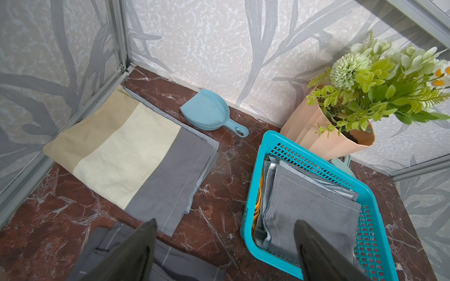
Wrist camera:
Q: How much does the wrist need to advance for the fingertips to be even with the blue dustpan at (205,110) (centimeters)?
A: 40.9 cm.
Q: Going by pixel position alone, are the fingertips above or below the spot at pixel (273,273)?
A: Above.
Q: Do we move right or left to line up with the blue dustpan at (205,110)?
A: Left.
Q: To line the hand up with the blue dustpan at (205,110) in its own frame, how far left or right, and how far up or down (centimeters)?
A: Left: 5.7 cm, down: 5.7 cm.
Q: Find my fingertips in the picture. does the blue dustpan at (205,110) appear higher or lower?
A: Higher.
